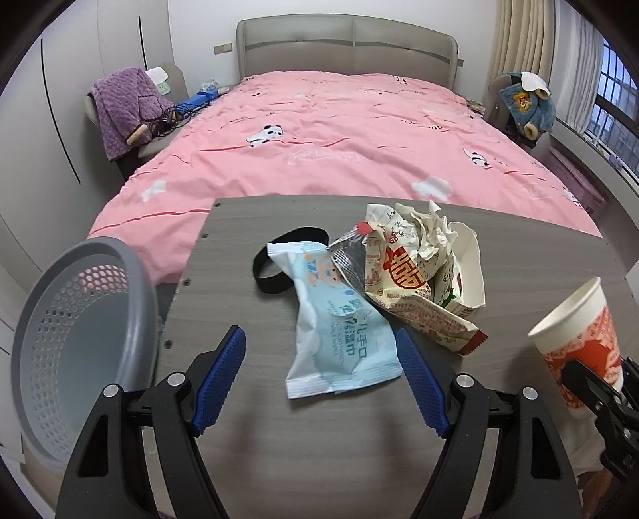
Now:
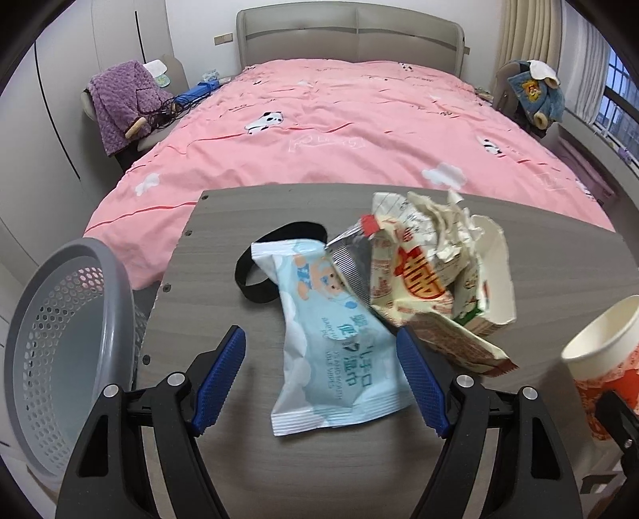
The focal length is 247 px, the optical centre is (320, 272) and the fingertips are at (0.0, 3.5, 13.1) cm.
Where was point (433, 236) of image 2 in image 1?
[416, 239]
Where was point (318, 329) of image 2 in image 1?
[325, 308]
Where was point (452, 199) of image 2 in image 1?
[432, 208]
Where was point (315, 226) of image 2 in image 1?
[318, 230]
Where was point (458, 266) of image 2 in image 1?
[437, 264]
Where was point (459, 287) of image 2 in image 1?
[438, 281]
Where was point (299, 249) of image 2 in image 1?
[307, 249]
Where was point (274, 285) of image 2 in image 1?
[287, 276]
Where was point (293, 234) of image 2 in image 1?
[300, 237]
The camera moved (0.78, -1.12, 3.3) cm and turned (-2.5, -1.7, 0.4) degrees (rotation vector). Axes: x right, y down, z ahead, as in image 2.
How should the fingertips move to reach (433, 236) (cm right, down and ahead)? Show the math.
Same point in image 1: (416, 239)
Lens distortion: small
Without the rotation = (416, 239) rotated by (2.5, 1.7, -0.4) degrees = (425, 227)
Shift in y = 227 - 236 = -9 px, too small to triangulate
Estimated depth: about 14.0 cm
Right of the camera: about 7.0 cm
Down from the camera: about -2.2 cm
From the fingertips = (right, down, depth) - fingertips = (7.0, -2.2, 14.0) - (0.0, 3.5, 13.1) = (7.0, -5.7, 0.9) cm
Would closing now pinch that exact spot? no
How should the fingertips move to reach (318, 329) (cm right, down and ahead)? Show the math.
Same point in image 1: (325, 308)
Lens distortion: small
Without the rotation = (325, 308) rotated by (2.5, 1.7, -0.4) degrees = (333, 297)
Shift in y = 297 - 329 = -32 px
Pixels from centre = 297 - 272 = 25 px
Depth = (focal length * move down - pixels from centre * move ahead) / shift = (247 * (-1.12) - 25 * 3.3) / (-32) = (-276.64 - 82.5) / (-32) = -359.14 / (-32) = 11.2 cm
Right of the camera = (x - centre x) * depth / focal length = (318 - 320) * 11.2 / 247 = -0.1 cm
Down from the camera = (y - centre y) * depth / focal length = (329 - 272) * 11.2 / 247 = 2.6 cm
From the fingertips = (right, down, depth) - fingertips = (-0.1, 2.6, 11.2) - (0.0, 3.5, 13.1) = (-0.1, -0.9, -1.9) cm
Would closing now pinch that exact spot? maybe
